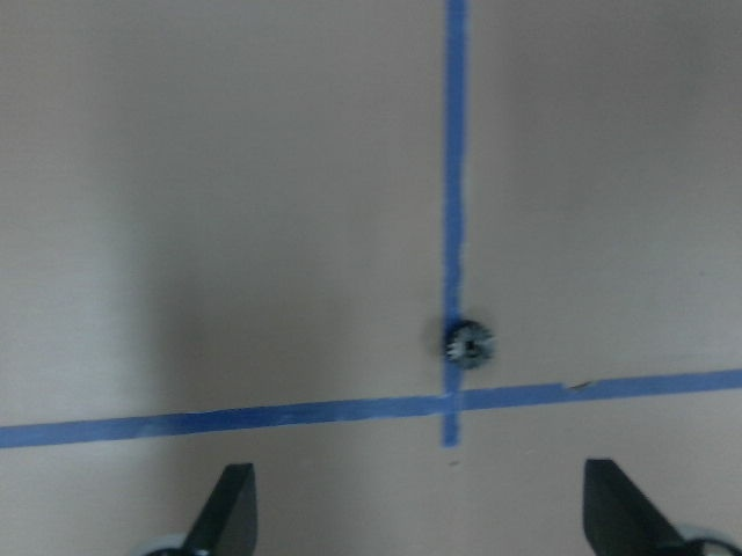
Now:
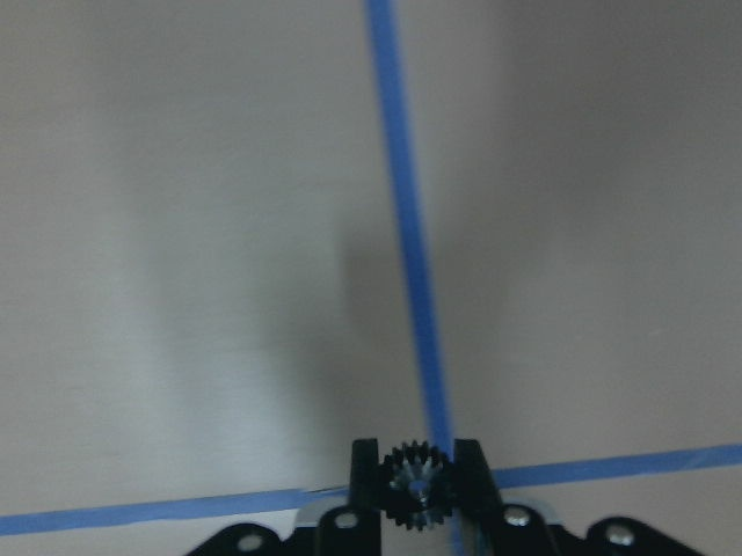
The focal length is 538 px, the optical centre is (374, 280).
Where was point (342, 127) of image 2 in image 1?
out of view
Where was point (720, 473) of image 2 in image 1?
[159, 440]
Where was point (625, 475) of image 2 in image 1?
[62, 437]
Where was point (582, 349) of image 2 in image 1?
[7, 302]
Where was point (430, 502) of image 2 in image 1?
moved
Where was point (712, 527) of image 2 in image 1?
[158, 499]
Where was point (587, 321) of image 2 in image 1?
[9, 274]
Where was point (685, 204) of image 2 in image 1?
[96, 168]
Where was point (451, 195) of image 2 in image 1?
out of view
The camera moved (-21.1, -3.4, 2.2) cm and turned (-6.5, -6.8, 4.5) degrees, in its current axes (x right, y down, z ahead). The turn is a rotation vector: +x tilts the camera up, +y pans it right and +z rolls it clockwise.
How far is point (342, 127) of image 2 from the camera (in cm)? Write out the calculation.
Match in image 1: out of view, so can't triangulate
Estimated depth: about 20.1 cm
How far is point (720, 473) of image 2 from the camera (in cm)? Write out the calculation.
Match in image 1: (159, 440)
Lens distortion: small
Without the rotation = (159, 440) rotated by (6.5, 6.8, -4.5) degrees = (245, 384)
Disparity in x = 245 - 720 = -475 px
Pixels from centre = 245 - 374 = -129 px
Depth = (focal length * move right - pixels from centre * move ahead) / disparity = (538 * (-21.1) - (-129) * 2.2) / (-475) = (-11351.8 - (-283.8)) / (-475) = -11068 / (-475) = 23.3 cm
